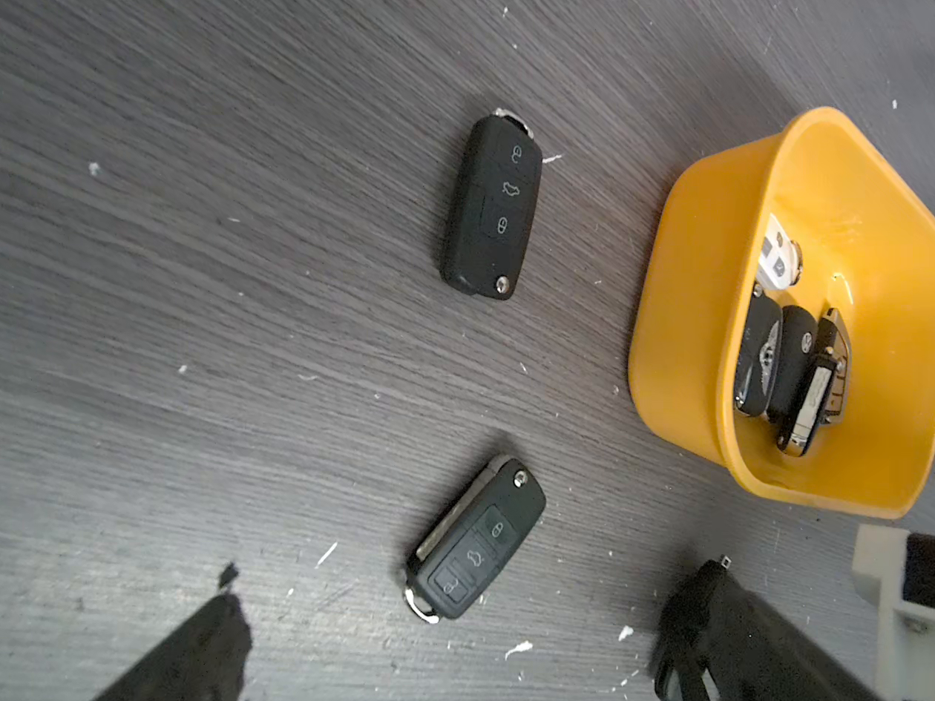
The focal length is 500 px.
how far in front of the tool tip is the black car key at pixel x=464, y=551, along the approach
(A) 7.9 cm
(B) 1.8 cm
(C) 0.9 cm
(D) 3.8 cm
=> A
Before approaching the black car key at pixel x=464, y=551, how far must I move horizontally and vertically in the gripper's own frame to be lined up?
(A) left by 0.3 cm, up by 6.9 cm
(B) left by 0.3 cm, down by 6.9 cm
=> B
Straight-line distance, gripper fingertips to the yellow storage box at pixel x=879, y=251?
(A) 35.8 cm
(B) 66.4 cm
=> A
